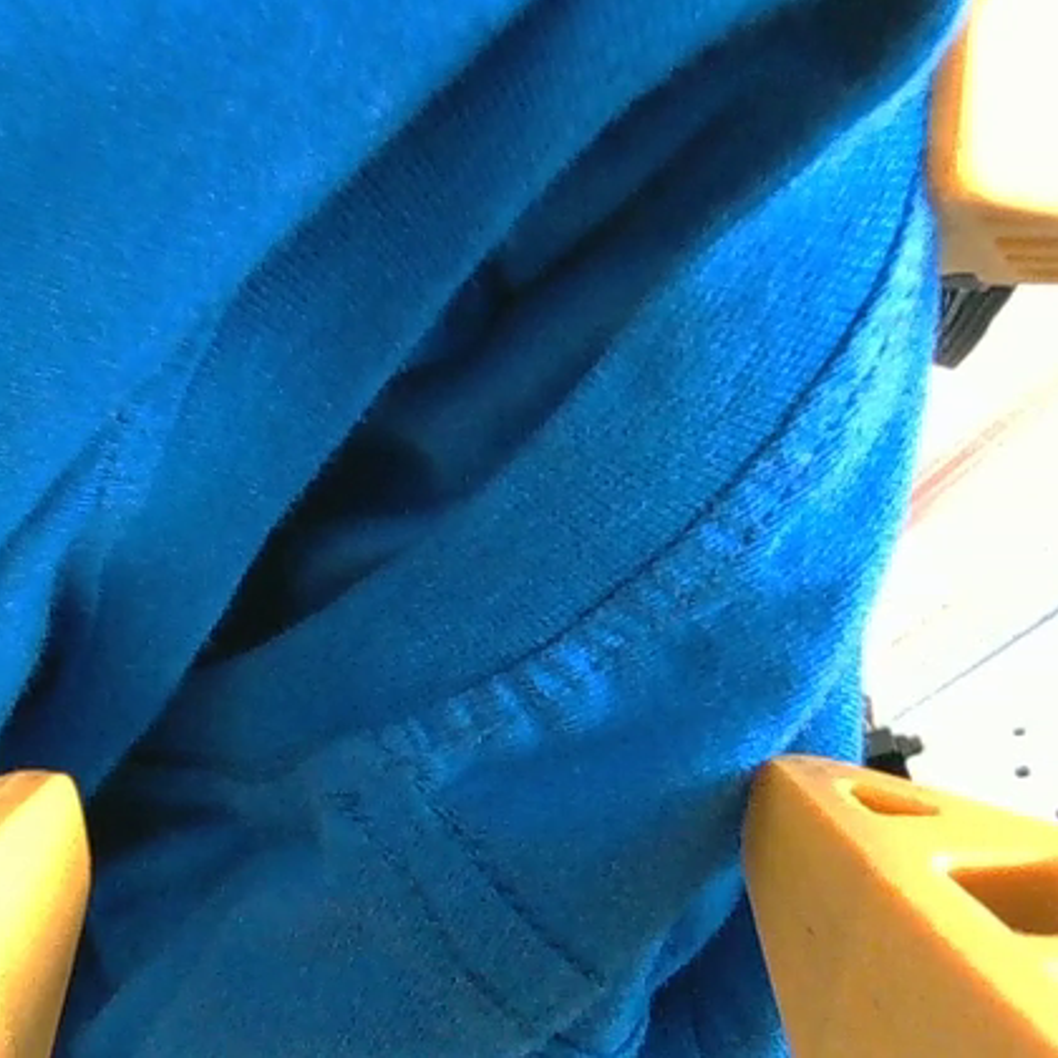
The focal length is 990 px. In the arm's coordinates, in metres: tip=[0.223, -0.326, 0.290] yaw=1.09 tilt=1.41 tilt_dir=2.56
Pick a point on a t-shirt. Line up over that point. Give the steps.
T-shirt: pixel (585, 681)
Where the gripper would land: (406, 805)
Gap right in the image ≈ 0.004 m
Gap up in the image ≈ 0.000 m
Image right, in the arm's axes = (cos(yaw), sin(yaw)) = (cos(1.09), sin(1.09)) = (0.462, 0.887)
Image up, in the arm's axes = (-sin(yaw), cos(yaw)) = (-0.887, 0.462)
Move = gap right × image right + gap up × image up = 0.004 × (0.462, 0.887) + 0.000 × (-0.887, 0.462) = (0.002, 0.004) m
Goal = tip + move = (0.223, -0.326) + (0.002, 0.004) = (0.225, -0.322) m
Distance to move = √(0.002² + 0.004²) = 0.004 m
Lined up before moving (within 0.02 m)? 0.004 < 0.02, so yes
